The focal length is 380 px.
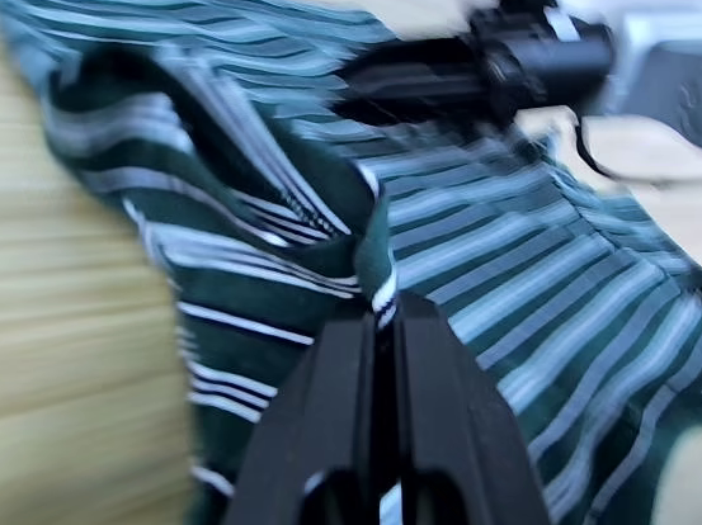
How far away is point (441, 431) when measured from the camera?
0.181 ft

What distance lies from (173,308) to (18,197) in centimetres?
8.2

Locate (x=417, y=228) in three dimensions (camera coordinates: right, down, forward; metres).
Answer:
(0.037, -0.018, 0.214)

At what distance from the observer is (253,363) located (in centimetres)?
13.5

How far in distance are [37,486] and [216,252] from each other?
0.09 metres

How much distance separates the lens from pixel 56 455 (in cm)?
11.6

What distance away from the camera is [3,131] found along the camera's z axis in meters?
0.17

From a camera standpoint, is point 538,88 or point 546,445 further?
point 538,88

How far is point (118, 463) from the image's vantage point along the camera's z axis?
0.12 metres

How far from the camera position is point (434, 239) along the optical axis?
21.5 cm

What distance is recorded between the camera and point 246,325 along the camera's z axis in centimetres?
14.2

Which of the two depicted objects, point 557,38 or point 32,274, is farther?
point 557,38

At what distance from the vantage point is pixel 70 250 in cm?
15.5

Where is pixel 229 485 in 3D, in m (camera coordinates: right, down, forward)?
(-0.040, 0.072, 0.121)

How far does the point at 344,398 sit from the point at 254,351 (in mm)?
85

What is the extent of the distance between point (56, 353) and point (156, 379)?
34mm

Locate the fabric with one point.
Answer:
[378,279]

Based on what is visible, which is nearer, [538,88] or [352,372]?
[352,372]
